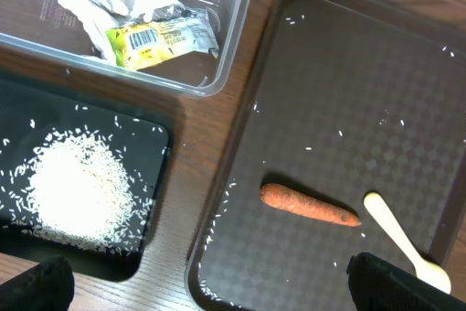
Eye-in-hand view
[request] left shift needed to align gripper with the carrot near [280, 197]?
[reply] no
[request] Please estimate how far the spoon lies ahead of the gripper tips along its pointing axis. (Unit: millimeters) Roughly is fine.
[reply] about 189 millimetres
[request] State the up/down offset of the spoon from the gripper's pointing line in the tool frame. (Unit: millimeters) Roughly is fine.
[reply] down by 200 millimetres
[request] For the next grasp on the black tray near [372, 94], shift left or shift right?
[reply] right
[request] if the hand moves 100 millimetres straight ahead, does it still fall short of the carrot
[reply] yes
[request] Sideways distance, fingertips to the spoon, in millimeters? Roughly is fine.
[reply] right by 267 millimetres
[request] At what distance from the camera does the black tray near [372, 94] appear, in millimeters? Roughly is fine.
[reply] about 355 millimetres
